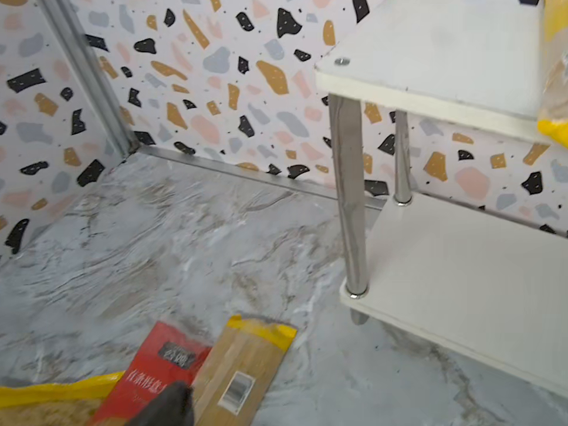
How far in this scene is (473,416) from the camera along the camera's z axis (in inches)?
16.84

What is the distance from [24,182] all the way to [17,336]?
26.7 centimetres

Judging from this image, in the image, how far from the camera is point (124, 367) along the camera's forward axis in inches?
22.48

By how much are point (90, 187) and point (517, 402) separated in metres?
0.830

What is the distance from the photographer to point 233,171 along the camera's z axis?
0.805 metres

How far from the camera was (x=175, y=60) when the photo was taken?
0.712m

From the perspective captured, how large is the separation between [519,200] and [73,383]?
63.5cm

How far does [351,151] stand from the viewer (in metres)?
0.349

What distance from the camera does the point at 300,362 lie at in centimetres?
52.0

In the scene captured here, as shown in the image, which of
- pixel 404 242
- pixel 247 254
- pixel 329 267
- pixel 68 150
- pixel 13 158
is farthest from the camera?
pixel 68 150

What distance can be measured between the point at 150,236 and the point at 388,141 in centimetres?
40.8

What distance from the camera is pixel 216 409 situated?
0.463m

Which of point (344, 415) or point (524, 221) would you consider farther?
point (524, 221)

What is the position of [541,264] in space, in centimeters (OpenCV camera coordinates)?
(33.2, 6.6, 45.4)

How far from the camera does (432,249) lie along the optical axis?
50.8 centimetres

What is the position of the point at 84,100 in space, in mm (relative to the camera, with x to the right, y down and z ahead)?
(-352, -201, 833)

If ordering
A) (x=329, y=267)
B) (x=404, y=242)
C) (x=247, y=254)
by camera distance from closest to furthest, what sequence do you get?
(x=404, y=242), (x=329, y=267), (x=247, y=254)

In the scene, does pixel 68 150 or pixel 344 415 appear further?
pixel 68 150

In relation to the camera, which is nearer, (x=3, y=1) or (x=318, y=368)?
(x=318, y=368)

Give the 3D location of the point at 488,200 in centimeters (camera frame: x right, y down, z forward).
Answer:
(33.4, -1.6, 58.9)

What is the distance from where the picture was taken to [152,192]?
78.4cm

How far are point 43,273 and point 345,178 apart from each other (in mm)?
530

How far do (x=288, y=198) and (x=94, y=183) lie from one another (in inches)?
16.46
